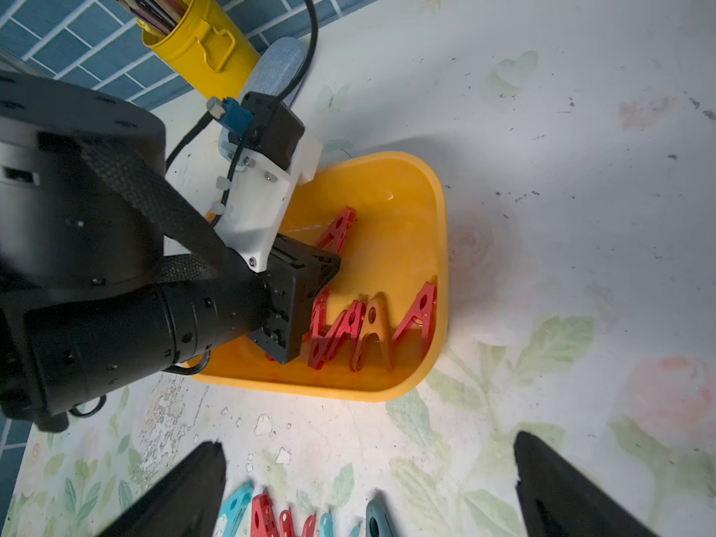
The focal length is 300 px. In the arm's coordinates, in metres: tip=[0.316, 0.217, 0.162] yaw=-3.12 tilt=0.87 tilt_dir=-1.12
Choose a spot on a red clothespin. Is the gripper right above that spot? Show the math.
Red clothespin: at (424, 304)
Going straight down, the gripper lands at: (452, 410)
Gap right in the image ~ -0.013 m
Gap up in the image ~ 0.074 m
Image right, in the arm's axes = (cos(yaw), sin(yaw)) = (cos(-3.12), sin(-3.12)) = (-1.000, -0.022)
Image up, in the arm's axes = (-sin(yaw), cos(yaw)) = (0.022, -1.000)
Move = gap right * image right + gap up * image up = -0.013 * (-1.000, -0.022) + 0.074 * (0.022, -1.000) = (0.015, -0.074) m
Target = tip + move = (0.316, 0.217) + (0.015, -0.074) = (0.331, 0.143) m
Length of the move = sqrt(0.015**2 + (-0.074)**2) = 0.076 m
Lined up (within 0.02 m)? 0.076 >= 0.02, so no
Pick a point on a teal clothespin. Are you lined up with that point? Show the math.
Teal clothespin: at (232, 509)
Going straight down, the gripper lands at: (452, 410)
Gap right in the image ~ -0.199 m
Gap up in the image ~ -0.085 m
Image right, in the arm's axes = (cos(yaw), sin(yaw)) = (cos(-3.12), sin(-3.12)) = (-1.000, -0.022)
Image up, in the arm's axes = (-sin(yaw), cos(yaw)) = (0.022, -1.000)
Move = gap right * image right + gap up * image up = -0.199 * (-1.000, -0.022) + (-0.085) * (0.022, -1.000) = (0.197, 0.089) m
Target = tip + move = (0.316, 0.217) + (0.197, 0.089) = (0.513, 0.306) m
Length of the move = sqrt(0.197**2 + 0.089**2) = 0.216 m
Lined up (within 0.02 m)? 0.216 >= 0.02, so no
